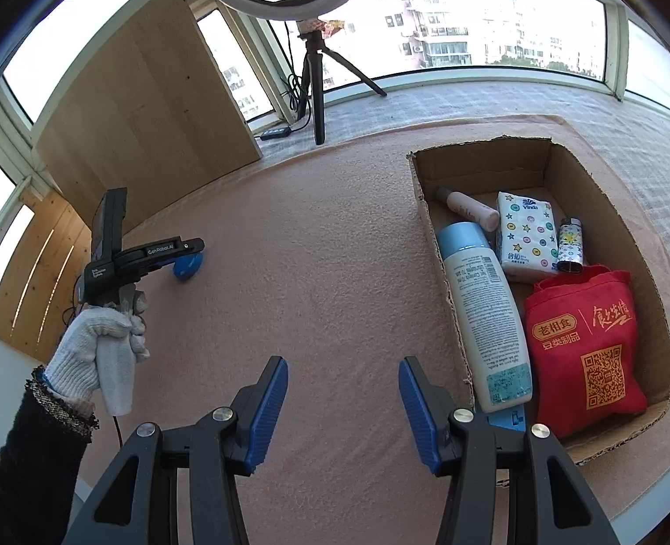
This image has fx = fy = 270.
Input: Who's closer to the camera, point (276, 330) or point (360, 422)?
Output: Point (360, 422).
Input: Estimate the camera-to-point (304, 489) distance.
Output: Approx. 0.162 meters.
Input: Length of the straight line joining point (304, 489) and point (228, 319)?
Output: Approx. 0.188 meters.
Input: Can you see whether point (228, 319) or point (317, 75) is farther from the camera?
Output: Point (317, 75).
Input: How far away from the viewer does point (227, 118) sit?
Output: Approx. 0.382 meters.
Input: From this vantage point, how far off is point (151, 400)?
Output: Approx. 0.253 meters.
